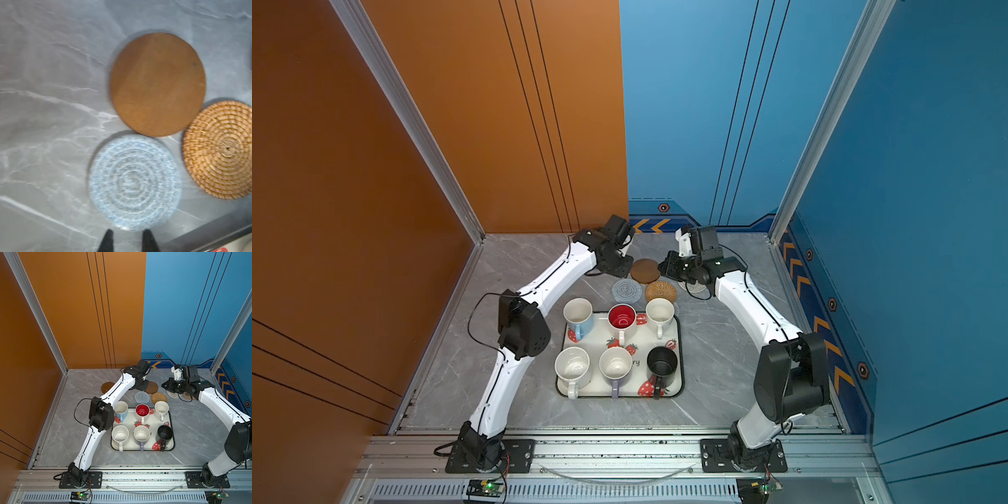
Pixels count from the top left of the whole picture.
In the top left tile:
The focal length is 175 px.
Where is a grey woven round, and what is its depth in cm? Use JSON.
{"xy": [134, 182], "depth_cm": 20.6}
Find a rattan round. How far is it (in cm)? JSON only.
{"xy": [228, 149], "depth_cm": 20.5}
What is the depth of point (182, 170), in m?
0.209
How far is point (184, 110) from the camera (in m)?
0.202
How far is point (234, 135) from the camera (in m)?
0.204
